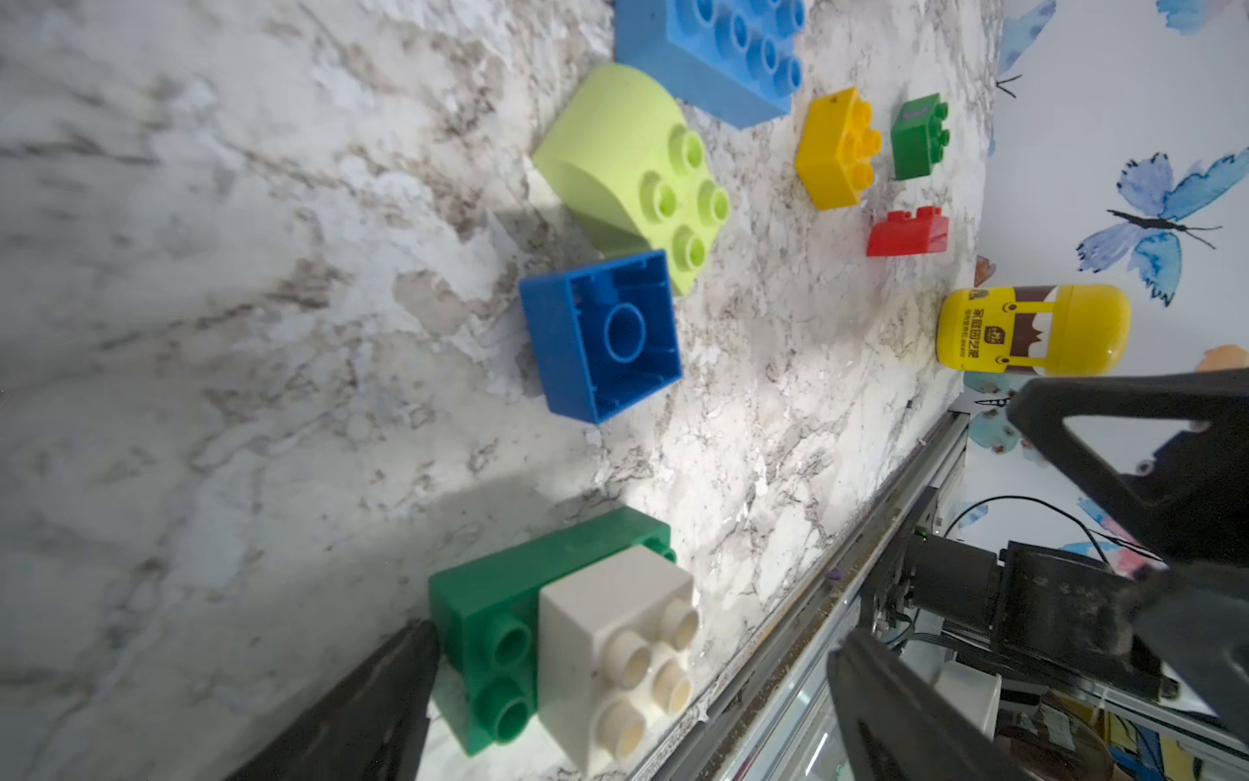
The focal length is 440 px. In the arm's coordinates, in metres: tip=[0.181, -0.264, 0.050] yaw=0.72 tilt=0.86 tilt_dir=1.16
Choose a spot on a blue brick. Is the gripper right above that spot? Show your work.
Blue brick: pixel (600, 318)
Where the gripper would land: (630, 646)
Error right in the image ≈ 0.005 m (as if seen from straight overhead; perspective puts the point's pixel left of the landing spot)
Error up in the image ≈ 0.066 m
Image right, in the arm's axes = (cos(yaw), sin(yaw)) = (cos(0.72), sin(0.72)) = (0.752, 0.659)
Image up, in the arm's axes = (-sin(yaw), cos(yaw)) = (-0.659, 0.752)
Move = error right × image right + error up × image up = 0.005 × (0.752, 0.659) + 0.066 × (-0.659, 0.752) = (-0.040, 0.053) m
Target = tip + move = (0.181, -0.264) + (-0.040, 0.053) = (0.141, -0.211) m
Length of the move = √((-0.040)² + 0.053²) = 0.066 m
Lined up (within 0.02 m)? 0.066 ≥ 0.02, so no
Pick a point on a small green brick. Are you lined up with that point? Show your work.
Small green brick: pixel (921, 139)
Where the gripper would land: (630, 646)
Error right in the image ≈ 0.271 m
Error up in the image ≈ 0.173 m
Image right, in the arm's axes = (cos(yaw), sin(yaw)) = (cos(0.72), sin(0.72)) = (0.752, 0.659)
Image up, in the arm's axes = (-sin(yaw), cos(yaw)) = (-0.659, 0.752)
Move = error right × image right + error up × image up = 0.271 × (0.752, 0.659) + 0.173 × (-0.659, 0.752) = (0.090, 0.309) m
Target = tip + move = (0.181, -0.264) + (0.090, 0.309) = (0.271, 0.045) m
Length of the move = √(0.090² + 0.309²) = 0.322 m
Lined up (within 0.02 m)? 0.322 ≥ 0.02, so no
